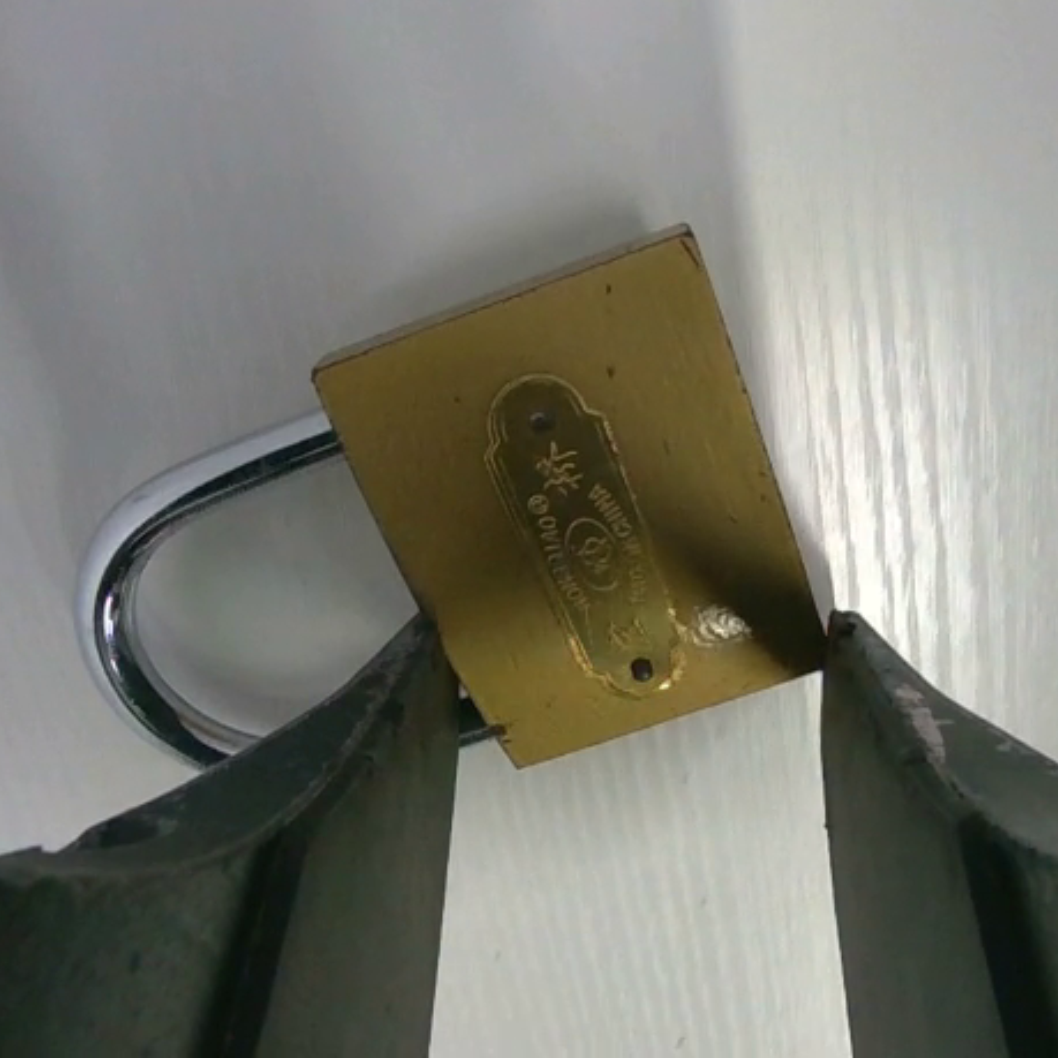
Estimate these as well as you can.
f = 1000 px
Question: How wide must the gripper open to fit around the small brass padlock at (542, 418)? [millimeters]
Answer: About 51 mm, judging by the image.

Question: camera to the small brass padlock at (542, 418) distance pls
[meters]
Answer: Roughly 0.128 m.

